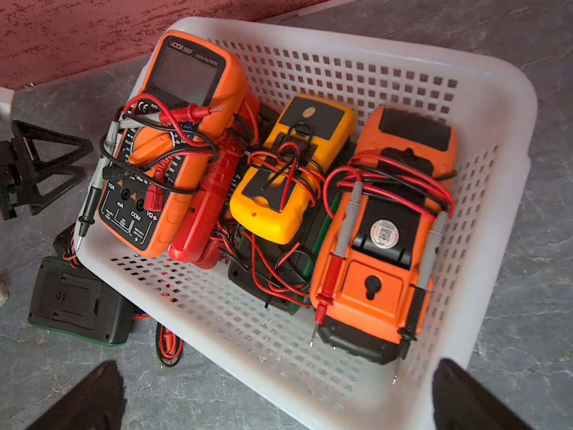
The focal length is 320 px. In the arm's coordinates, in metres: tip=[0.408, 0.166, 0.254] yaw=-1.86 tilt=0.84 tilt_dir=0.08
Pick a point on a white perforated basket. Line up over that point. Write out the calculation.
White perforated basket: pixel (523, 127)
Where the gripper would land: (357, 336)
Gap right in the picture ~ 0.119 m
Gap up in the picture ~ 0.124 m
Picture right, in the arm's axes = (cos(yaw), sin(yaw)) = (cos(-1.86), sin(-1.86)) = (-0.285, -0.958)
Picture up, in the arm's axes = (-sin(yaw), cos(yaw)) = (0.958, -0.285)
Move = gap right * picture right + gap up * picture up = 0.119 * (-0.285, -0.958) + 0.124 * (0.958, -0.285) = (0.085, -0.149) m
Goal = tip + move = (0.408, 0.166) + (0.085, -0.149) = (0.493, 0.017) m
Length of the move = sqrt(0.085**2 + (-0.149)**2) = 0.172 m
Lined up already (within 0.02 m)? 0.172 >= 0.02, so no
